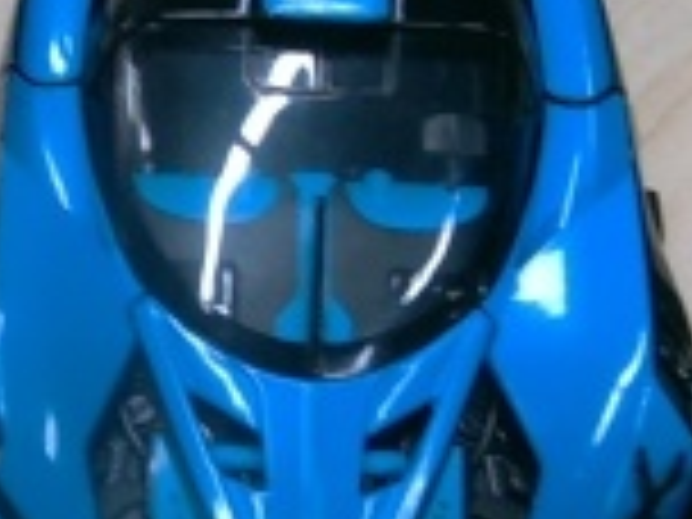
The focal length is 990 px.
How far from the camera would you say the car at column 320, row 348 is?
[1] 159 mm
[2] 325 mm
[3] 77 mm
-> [3]
depth from camera for the surface at column 25, row 298
[1] 44 mm
[2] 26 mm
[3] 75 mm
[4] 127 mm
-> [3]
What's nearer the camera in this picture, the surface at column 270, row 298 or the surface at column 671, row 175?
[1] the surface at column 671, row 175
[2] the surface at column 270, row 298
-> [2]
Say how far the surface at column 29, row 61 is from the car at column 320, row 348.
[1] 63 mm
[2] 20 mm
[3] 35 mm
[4] 11 mm
-> [3]
